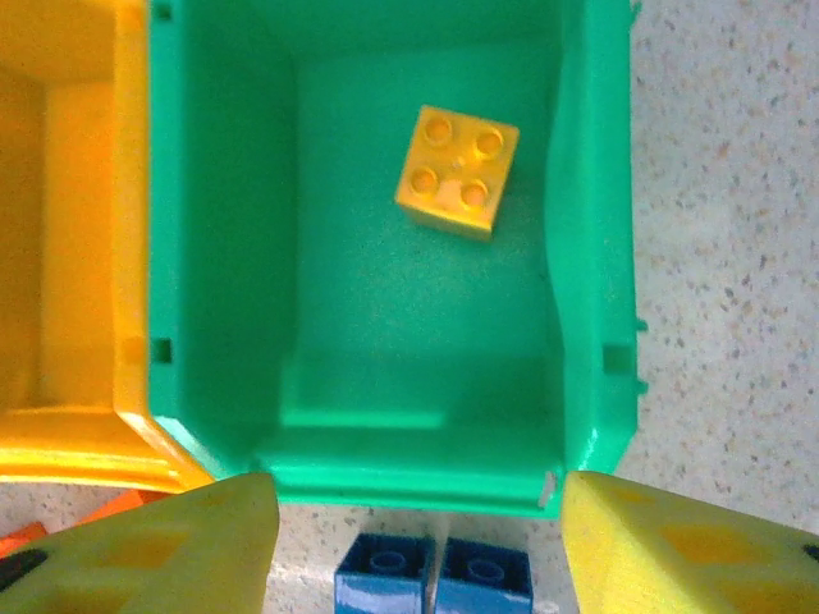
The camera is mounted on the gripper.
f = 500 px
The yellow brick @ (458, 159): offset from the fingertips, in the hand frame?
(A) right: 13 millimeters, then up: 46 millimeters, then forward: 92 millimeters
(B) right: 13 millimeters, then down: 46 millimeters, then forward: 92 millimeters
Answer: A
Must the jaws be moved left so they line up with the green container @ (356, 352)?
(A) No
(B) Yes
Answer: B
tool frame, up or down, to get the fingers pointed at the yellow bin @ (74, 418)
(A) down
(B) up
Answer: A
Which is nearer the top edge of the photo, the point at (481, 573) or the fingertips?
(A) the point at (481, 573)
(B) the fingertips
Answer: B
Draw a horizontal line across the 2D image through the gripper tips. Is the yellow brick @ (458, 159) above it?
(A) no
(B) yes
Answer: B
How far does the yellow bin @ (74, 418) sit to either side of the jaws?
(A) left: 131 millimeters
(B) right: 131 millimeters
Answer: A
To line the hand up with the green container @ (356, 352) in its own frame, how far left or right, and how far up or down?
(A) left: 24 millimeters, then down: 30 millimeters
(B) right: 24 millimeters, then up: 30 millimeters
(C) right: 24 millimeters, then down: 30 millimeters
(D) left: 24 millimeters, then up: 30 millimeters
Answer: A
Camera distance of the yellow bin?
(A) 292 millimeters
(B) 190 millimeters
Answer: B
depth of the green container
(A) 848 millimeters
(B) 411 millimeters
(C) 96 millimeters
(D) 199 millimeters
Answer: D
